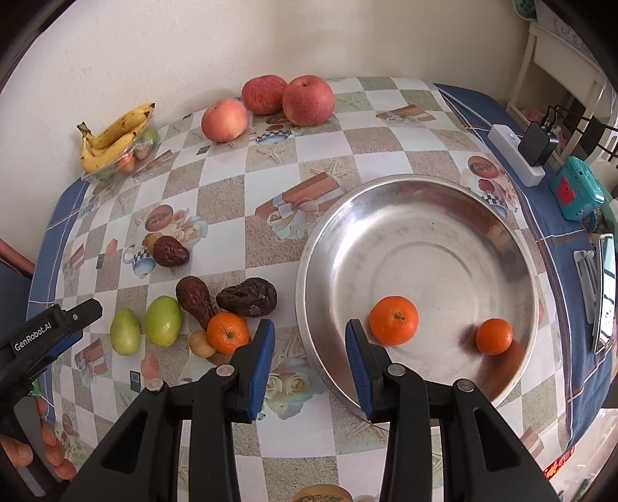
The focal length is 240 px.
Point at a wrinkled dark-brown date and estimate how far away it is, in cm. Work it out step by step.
Position in the image: (254, 297)
Opposite edges: (246, 279), (246, 316)
Size in the image = 316 - 279 = 37 px
Real size ~ 2.9 cm
Distance from the camera = focal length * real size / size in the image = 240 * 2.9 / 37 = 18.8 cm
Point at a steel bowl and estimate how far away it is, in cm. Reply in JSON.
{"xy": [421, 239], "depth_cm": 21.2}
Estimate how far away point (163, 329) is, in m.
0.180
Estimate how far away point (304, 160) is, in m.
0.259
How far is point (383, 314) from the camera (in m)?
0.164
